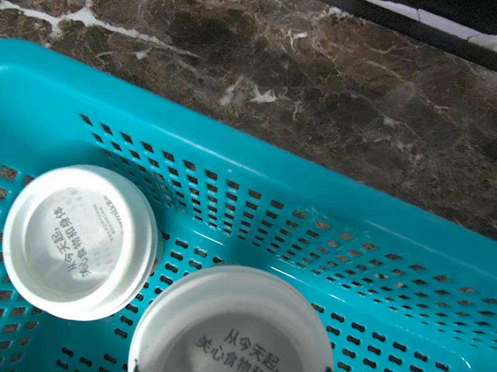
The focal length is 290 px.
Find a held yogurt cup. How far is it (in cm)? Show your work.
Location: (223, 312)
Edges: (128, 366), (329, 366)
Apparent size = 329 − 128 = 201 px
Actual size ≈ 6.6 cm
Distance from the camera = focal length × actual size / apparent size = 290 × 6.6 / 201 = 9.5 cm
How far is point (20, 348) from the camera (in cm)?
19.2
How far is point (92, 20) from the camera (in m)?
0.234
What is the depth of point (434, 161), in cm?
21.2
